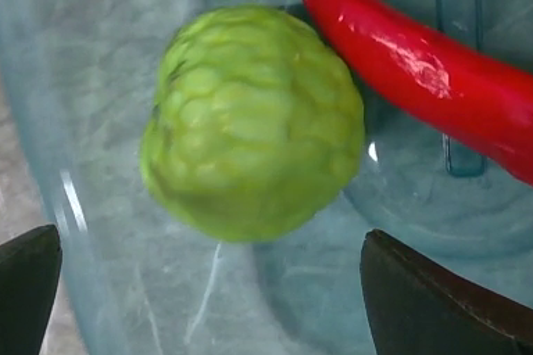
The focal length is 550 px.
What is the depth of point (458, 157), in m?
0.20
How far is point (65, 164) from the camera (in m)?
0.27
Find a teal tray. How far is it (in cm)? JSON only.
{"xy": [22, 81], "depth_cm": 25.8}
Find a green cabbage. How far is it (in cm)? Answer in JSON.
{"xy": [253, 122], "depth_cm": 14.9}
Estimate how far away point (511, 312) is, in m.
0.09
